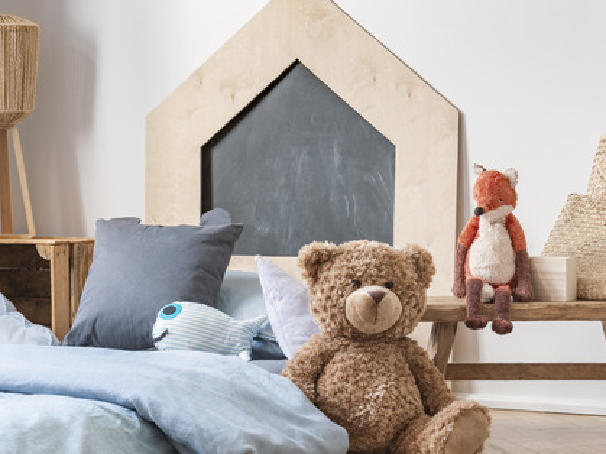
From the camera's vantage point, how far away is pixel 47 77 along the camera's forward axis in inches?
153

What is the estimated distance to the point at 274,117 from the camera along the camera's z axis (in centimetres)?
346

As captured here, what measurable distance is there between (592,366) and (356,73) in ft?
3.82

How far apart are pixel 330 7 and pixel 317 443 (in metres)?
1.59

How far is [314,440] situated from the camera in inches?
87.1

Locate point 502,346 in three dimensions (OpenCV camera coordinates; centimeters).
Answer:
(57, 34, 312)

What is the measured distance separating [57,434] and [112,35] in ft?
6.84

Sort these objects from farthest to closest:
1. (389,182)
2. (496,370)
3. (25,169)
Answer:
(25,169) > (389,182) > (496,370)

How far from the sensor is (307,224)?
11.1 ft

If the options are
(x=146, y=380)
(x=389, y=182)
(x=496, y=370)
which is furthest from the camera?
(x=389, y=182)

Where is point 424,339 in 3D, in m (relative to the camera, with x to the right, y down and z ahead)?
(0.35, 0.32, 3.18)

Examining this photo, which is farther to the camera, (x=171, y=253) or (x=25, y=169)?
(x=25, y=169)

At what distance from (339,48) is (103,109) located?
89 cm

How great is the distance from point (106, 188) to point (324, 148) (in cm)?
83

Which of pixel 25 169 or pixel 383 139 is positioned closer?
pixel 383 139

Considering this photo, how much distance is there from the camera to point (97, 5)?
3785 millimetres

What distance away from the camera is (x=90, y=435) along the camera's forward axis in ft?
6.47

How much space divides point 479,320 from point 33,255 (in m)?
1.72

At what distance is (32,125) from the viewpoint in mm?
3915

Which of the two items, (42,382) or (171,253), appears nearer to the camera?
(42,382)

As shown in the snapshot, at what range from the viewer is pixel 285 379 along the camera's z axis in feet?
7.73

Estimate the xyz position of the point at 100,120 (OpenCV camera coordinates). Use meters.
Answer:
(-0.67, -0.35, 3.78)

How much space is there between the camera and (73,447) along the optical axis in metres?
1.92
